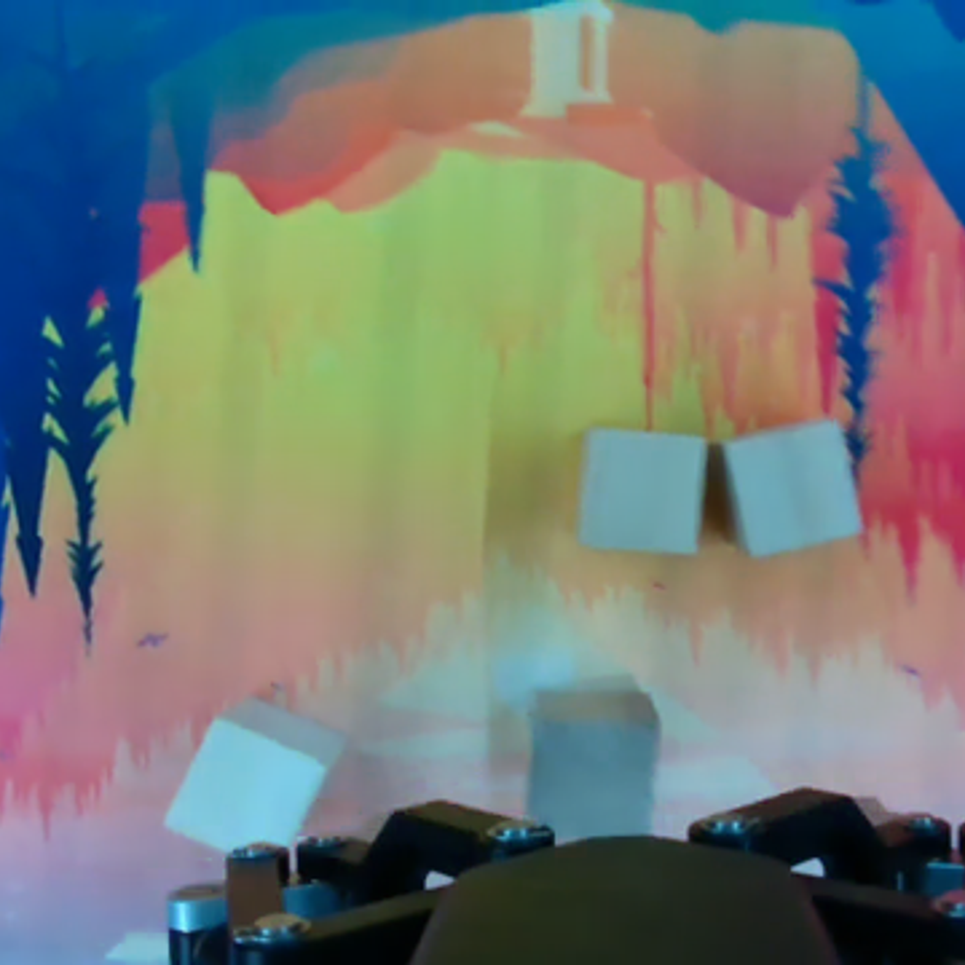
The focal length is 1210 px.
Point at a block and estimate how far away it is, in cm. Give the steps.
Position in the image: (272, 751)
Endpoints: (221, 851), (288, 711)
Apparent span = sqrt((288 - 221)^2 + (851 - 711)^2) = 155 px
Physical span ≈ 4.3 cm
Depth = focal length * physical span / apparent span = 1210 * 4.3 / 155 = 33.6 cm
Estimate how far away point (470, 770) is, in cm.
38.3
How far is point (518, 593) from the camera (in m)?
0.378
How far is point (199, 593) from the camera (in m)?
0.367
